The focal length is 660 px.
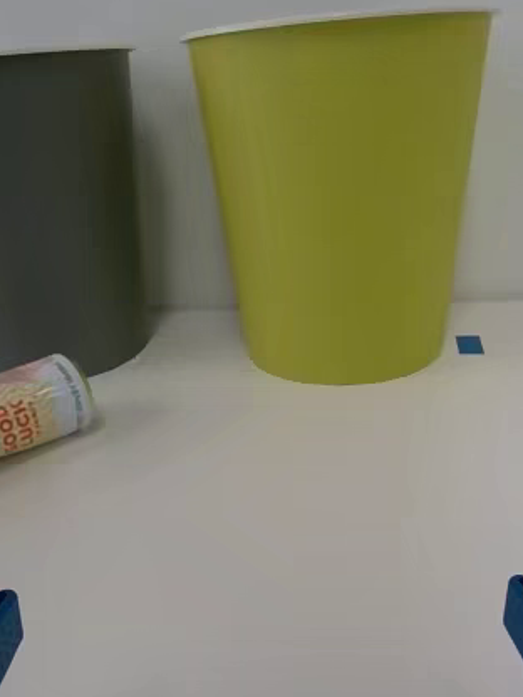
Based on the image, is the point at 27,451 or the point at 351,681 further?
the point at 27,451

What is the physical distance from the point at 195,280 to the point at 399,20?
0.320 m

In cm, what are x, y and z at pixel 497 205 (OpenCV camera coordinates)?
(20.3, -12.2, 57.7)

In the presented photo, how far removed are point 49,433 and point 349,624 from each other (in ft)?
0.749

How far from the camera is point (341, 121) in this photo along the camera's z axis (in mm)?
392

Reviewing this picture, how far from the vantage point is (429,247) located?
443 millimetres

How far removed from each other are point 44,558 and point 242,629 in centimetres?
11.3

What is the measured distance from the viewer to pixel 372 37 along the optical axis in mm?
371

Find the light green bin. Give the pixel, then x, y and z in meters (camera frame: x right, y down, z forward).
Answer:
(342,193), at (0.050, -0.094, 0.411)

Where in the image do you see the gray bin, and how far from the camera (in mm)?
(15,200), 449 mm

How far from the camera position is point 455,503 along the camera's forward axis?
1.088 ft

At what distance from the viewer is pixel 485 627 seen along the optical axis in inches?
10.03

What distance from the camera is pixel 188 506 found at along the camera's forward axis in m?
0.347

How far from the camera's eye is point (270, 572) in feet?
0.967

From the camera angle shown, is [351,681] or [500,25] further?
[500,25]

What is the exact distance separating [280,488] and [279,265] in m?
0.159

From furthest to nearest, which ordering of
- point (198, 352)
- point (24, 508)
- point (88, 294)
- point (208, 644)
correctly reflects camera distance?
1. point (198, 352)
2. point (88, 294)
3. point (24, 508)
4. point (208, 644)

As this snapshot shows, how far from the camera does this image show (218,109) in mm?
426

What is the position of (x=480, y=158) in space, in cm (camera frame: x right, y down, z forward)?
(18.2, -15.8, 56.2)
